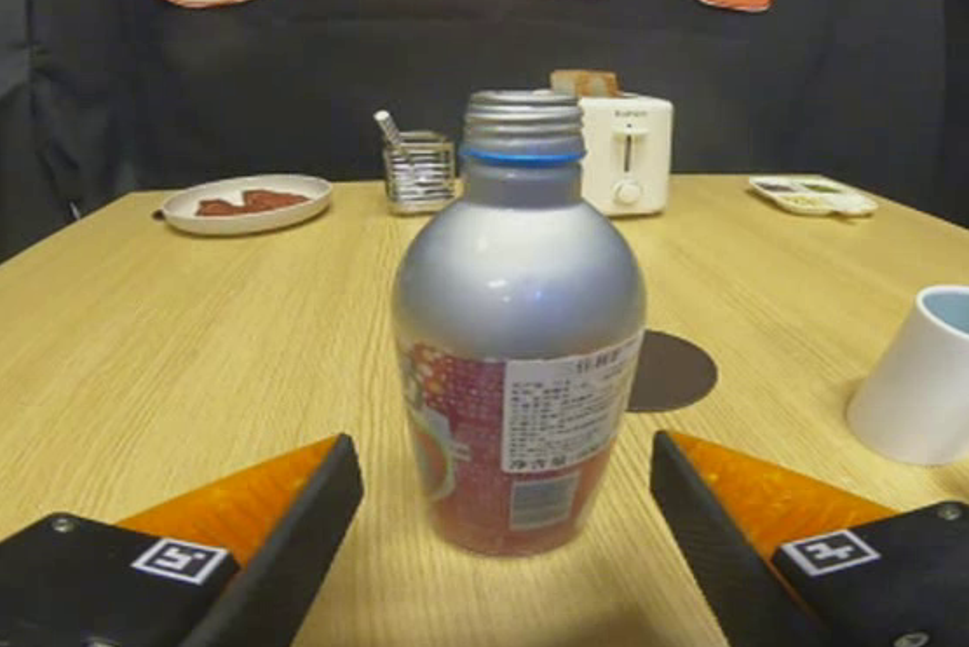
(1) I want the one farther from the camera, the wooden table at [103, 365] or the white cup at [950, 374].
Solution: the wooden table
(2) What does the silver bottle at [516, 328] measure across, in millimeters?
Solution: around 58 mm
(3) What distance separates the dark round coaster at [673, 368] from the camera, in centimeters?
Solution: around 27.2 cm
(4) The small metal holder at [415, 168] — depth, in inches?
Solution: around 22.3 in
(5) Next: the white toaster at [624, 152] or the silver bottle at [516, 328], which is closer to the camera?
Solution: the silver bottle
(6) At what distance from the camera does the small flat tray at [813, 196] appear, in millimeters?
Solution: around 587 mm
